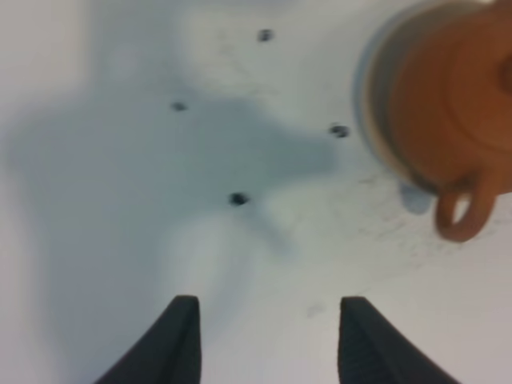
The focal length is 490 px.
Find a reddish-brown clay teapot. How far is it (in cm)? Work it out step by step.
Location: (450, 102)
Endpoints: (450, 23), (450, 239)
Size in pixels = 239 - 23 = 216 px
Physical size: about 10.1 cm
Depth = focal length * physical size / size in pixels = 490 * 10.1 / 216 = 22.9 cm
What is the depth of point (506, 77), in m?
0.198
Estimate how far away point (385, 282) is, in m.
0.270
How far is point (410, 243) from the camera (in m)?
0.270
